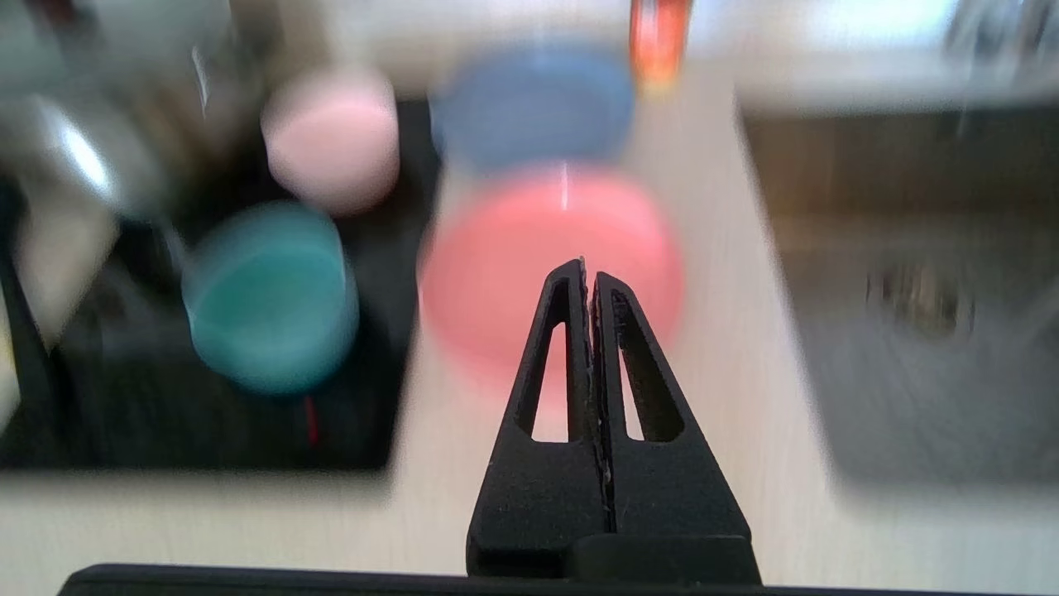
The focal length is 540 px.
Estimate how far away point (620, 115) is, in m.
0.546
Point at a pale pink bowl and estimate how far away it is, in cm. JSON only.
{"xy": [564, 212], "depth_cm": 48.7}
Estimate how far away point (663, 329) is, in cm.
41.4
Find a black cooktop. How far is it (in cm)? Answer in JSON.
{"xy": [155, 415], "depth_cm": 41.0}
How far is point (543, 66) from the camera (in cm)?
60.4
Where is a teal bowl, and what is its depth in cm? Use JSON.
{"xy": [270, 286], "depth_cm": 44.7}
